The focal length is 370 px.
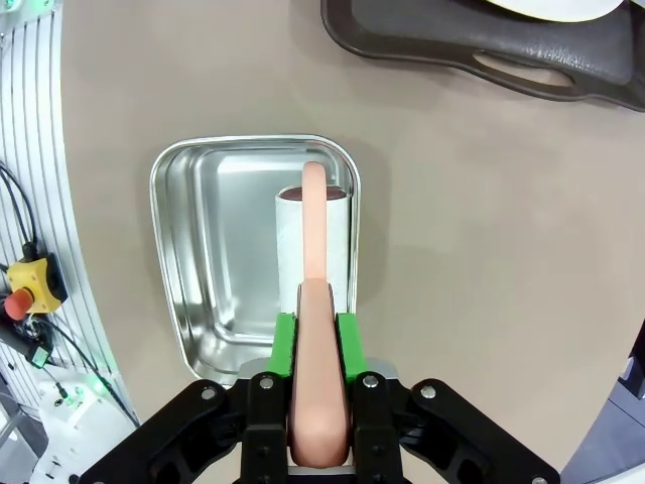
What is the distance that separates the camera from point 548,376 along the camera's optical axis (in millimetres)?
323

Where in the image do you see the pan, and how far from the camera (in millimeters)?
[203,253], 274 millimeters

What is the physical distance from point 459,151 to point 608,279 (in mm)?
210

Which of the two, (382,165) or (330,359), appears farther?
(382,165)

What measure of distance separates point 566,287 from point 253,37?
0.34 meters

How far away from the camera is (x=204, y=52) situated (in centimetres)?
22.6

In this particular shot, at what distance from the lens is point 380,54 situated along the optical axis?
0.20m

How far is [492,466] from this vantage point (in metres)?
0.07

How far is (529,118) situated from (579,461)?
260.3 cm

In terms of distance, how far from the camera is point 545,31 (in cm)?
20.5

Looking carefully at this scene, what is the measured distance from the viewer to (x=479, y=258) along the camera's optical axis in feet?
0.91

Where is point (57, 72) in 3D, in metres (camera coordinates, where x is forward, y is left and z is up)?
(0.352, 0.357, 0.234)

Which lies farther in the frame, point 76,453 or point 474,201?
point 76,453

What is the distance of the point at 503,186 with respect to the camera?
0.834 ft

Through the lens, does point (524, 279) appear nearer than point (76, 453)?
Yes

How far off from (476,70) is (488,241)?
135 mm

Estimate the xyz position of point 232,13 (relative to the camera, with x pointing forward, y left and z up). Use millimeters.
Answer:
(215, 66, 165)

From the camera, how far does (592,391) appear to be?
335 mm

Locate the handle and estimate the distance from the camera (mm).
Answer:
(314, 253), 166 mm
